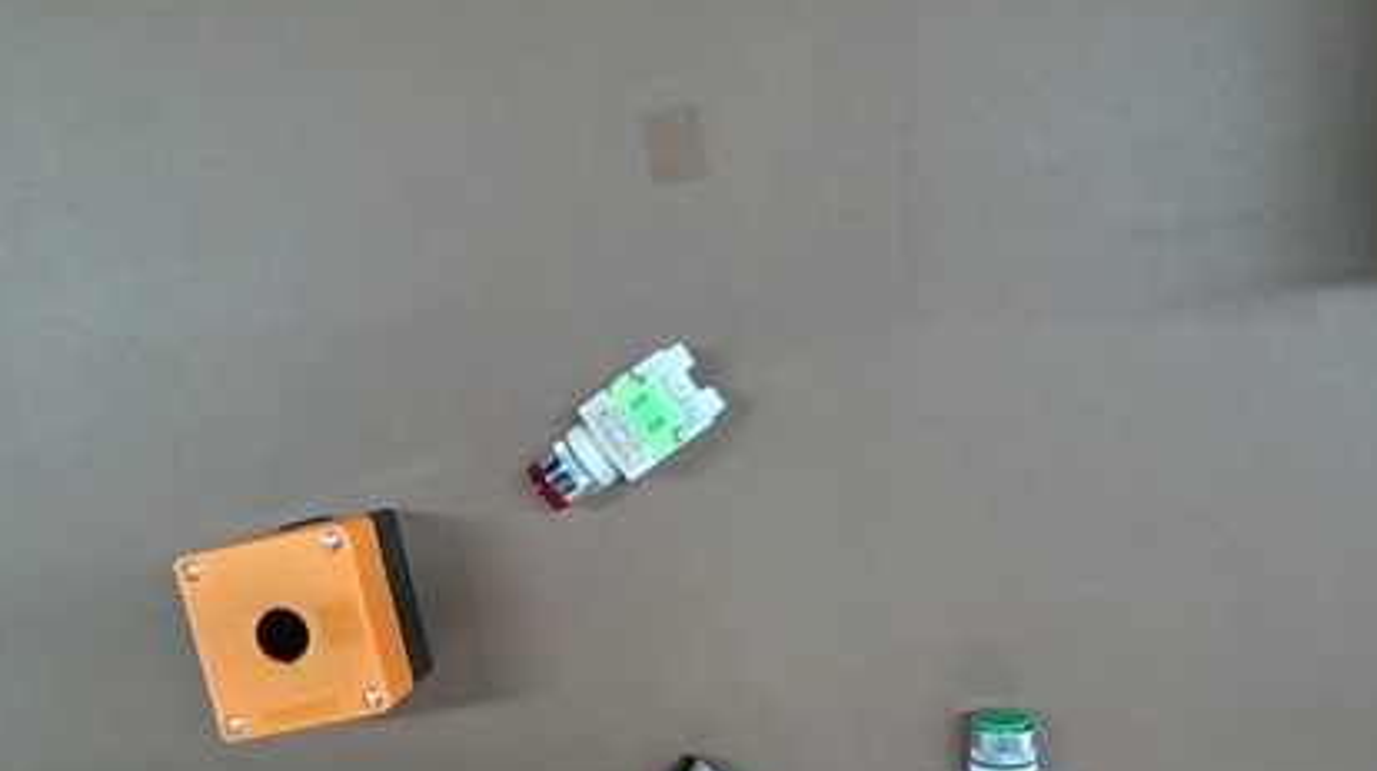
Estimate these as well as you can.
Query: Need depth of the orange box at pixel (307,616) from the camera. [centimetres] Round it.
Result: Its depth is about 50 centimetres.
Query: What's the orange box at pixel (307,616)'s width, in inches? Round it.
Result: The orange box at pixel (307,616): about 3 inches.
